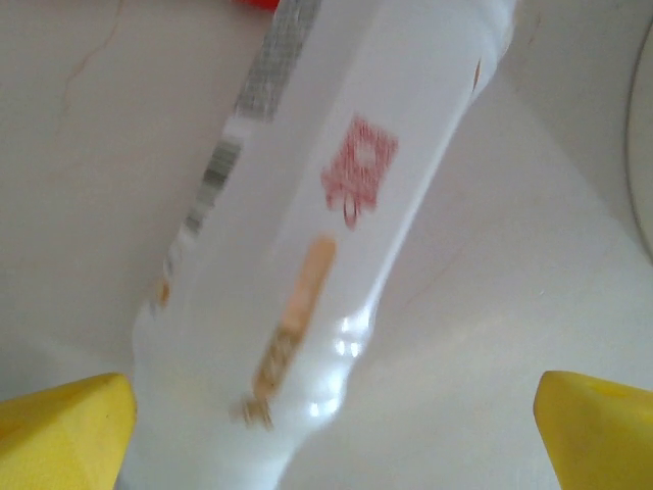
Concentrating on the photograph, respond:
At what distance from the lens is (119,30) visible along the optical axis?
136 millimetres

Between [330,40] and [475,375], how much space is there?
0.521 feet

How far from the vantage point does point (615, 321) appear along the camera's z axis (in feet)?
0.66

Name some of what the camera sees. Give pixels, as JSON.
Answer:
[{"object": "clear bottle", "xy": [337, 235]}]

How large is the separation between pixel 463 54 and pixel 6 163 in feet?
0.48

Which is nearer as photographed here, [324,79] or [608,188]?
[324,79]

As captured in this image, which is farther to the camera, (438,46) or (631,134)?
(631,134)

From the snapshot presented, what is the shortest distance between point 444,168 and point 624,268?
0.11m

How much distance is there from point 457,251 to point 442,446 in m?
0.09

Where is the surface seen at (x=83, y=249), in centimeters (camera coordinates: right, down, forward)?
(-8.7, 0.2, 14.2)

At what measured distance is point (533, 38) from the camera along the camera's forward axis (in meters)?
0.17

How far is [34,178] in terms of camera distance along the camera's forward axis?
0.14 meters

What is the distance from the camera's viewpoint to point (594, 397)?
0.07 metres

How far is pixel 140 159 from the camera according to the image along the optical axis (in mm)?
143

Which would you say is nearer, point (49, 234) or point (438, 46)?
point (438, 46)

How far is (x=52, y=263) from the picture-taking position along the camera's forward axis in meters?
0.14

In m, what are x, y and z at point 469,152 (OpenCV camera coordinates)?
(0.061, -0.039, 0.171)

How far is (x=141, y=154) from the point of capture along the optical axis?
5.62 inches
